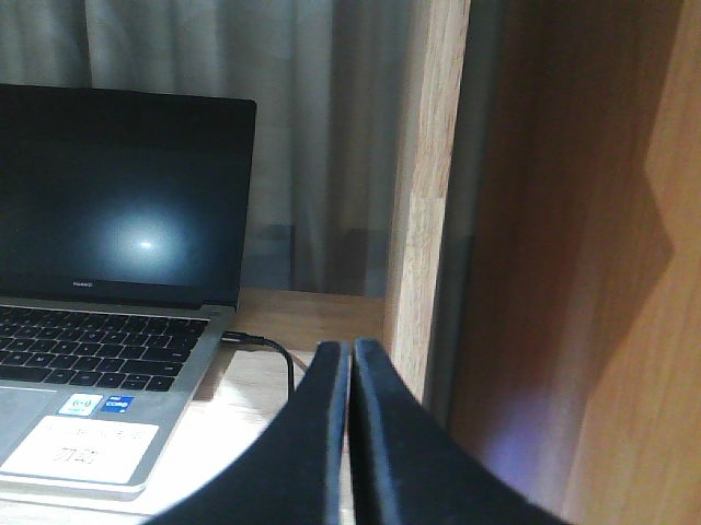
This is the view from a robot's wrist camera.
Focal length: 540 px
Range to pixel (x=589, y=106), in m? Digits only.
0.399
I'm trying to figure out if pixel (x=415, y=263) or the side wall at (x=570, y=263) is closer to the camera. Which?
pixel (x=415, y=263)
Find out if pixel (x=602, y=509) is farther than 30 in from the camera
No
